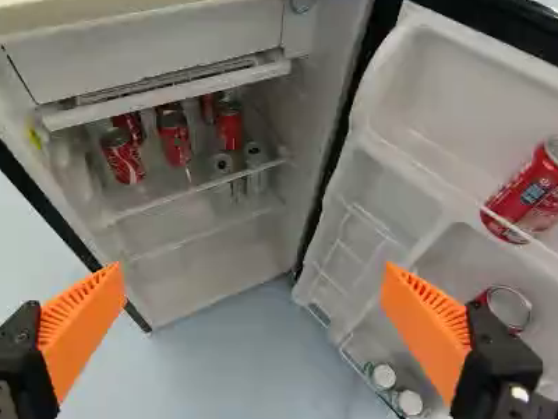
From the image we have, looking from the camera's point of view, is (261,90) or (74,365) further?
(261,90)

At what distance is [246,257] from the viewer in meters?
0.971

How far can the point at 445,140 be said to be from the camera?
407 mm

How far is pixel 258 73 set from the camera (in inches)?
18.36

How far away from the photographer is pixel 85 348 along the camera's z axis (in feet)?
0.454

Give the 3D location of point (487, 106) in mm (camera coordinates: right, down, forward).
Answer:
(214, -106, 352)

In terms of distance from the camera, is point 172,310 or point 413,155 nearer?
point 413,155

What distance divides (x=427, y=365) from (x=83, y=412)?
87.5cm

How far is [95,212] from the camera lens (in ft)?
1.802

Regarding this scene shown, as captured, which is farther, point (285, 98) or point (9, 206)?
point (9, 206)

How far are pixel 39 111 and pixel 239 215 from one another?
0.497 meters

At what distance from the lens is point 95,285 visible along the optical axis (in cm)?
15.1

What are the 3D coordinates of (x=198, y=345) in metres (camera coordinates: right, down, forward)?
(-0.205, 0.348, 0.849)

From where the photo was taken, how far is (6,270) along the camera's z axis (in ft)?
2.950

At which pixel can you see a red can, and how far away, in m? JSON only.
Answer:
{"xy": [548, 189], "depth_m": 0.296}

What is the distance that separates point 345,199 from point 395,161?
11.8cm

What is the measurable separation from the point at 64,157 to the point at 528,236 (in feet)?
1.863

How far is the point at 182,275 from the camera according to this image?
0.919 m
